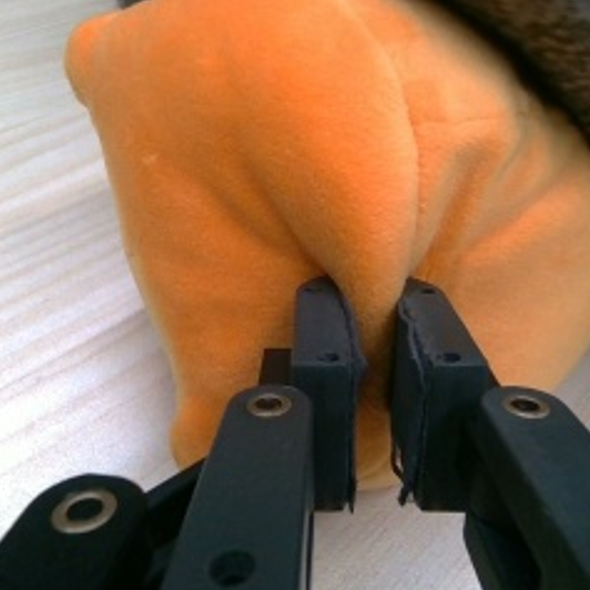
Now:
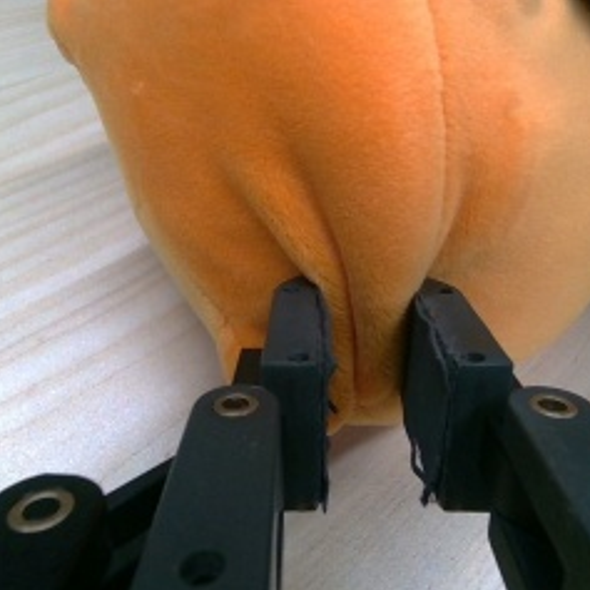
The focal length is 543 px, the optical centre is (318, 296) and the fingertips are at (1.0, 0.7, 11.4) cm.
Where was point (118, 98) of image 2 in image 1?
[126, 160]
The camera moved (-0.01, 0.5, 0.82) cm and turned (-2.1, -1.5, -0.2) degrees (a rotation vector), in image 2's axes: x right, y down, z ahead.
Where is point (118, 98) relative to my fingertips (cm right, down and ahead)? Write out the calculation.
In image 1: (126, 160)
Lens distortion: small
Without the rotation = (126, 160) rotated by (2.1, 1.5, 0.2) degrees = (141, 139)
Parallax in y = 139 − 98 = 41 px
Pixels from centre = 139 − 296 = -157 px
Depth = (focal length × move down − pixels from centre × move ahead) ÷ parallax = (543 × 0.5 − (-157) × 0.82) ÷ 41 = (271.5 − (-128.74)) ÷ 41 = 400.24 ÷ 41 = 9.8 cm
Right of the camera = (x − centre x) × depth ÷ focal length = (118 − 318) × 9.8 ÷ 543 = -3.6 cm
Down from the camera = (y − centre y) × depth ÷ focal length = (98 − 296) × 9.8 ÷ 543 = -3.6 cm
From the fingertips = (right, down, depth) − fingertips = (-3.6, -3.6, 9.8) − (1.0, 0.7, 11.4) = (-4.6, -4.3, -1.6) cm
Between the fingers? no
